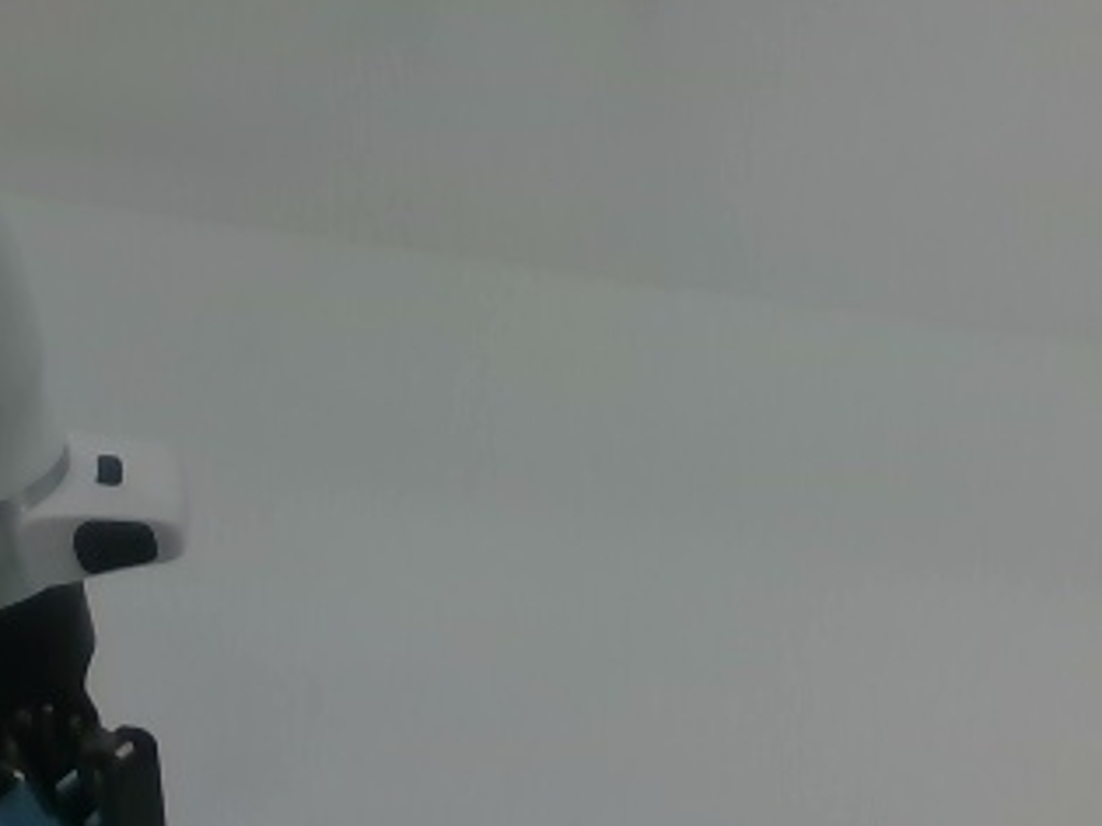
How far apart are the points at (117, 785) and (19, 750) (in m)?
0.049
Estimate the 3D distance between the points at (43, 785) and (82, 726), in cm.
3.3
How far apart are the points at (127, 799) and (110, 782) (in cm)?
1.7
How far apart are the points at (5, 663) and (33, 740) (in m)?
0.053
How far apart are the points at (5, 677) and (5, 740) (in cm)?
4.5
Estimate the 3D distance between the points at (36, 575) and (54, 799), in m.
0.117
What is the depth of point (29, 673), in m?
0.855
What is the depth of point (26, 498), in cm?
81.8
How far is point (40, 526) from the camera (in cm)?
81.9
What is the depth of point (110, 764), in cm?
85.7
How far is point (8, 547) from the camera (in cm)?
82.0
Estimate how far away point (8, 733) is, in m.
0.886
